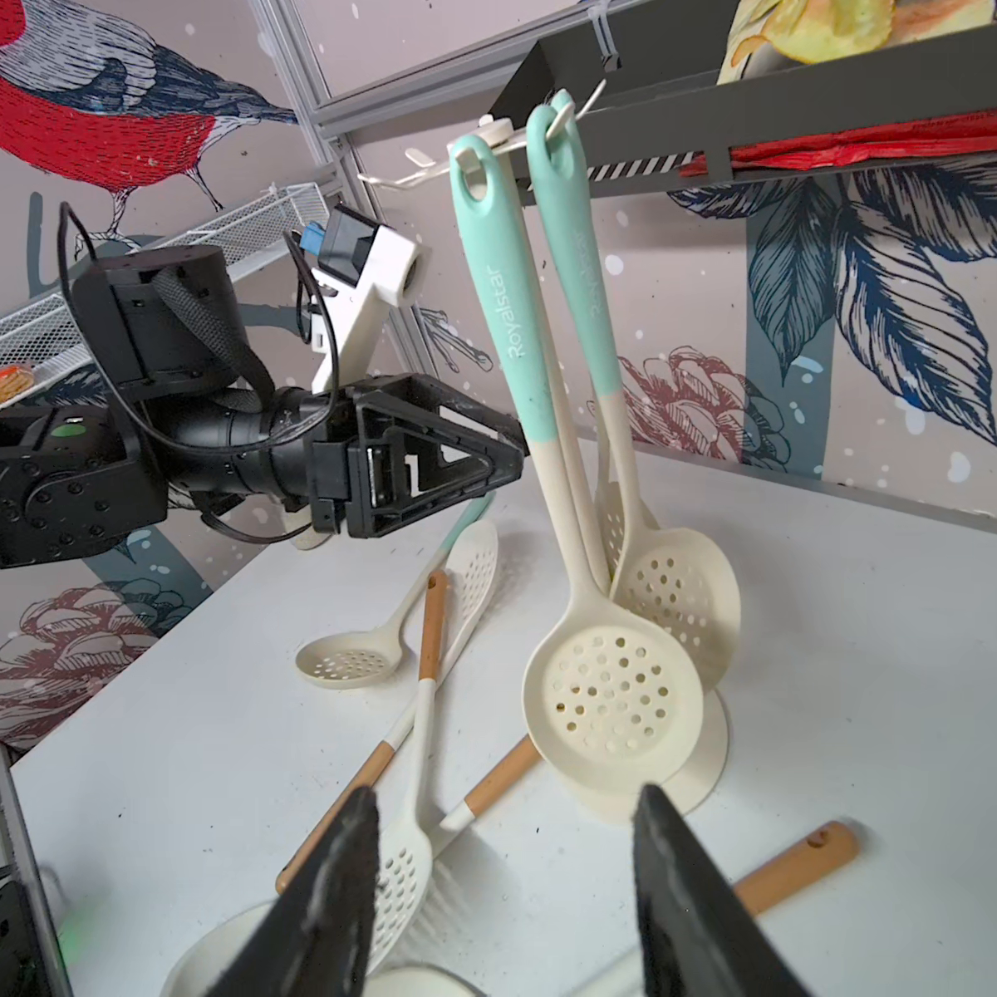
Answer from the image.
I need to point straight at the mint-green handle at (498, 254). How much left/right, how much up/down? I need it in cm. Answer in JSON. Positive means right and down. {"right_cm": -0.2, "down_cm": -6.9}
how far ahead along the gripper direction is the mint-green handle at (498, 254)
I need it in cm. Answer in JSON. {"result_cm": 15.3}
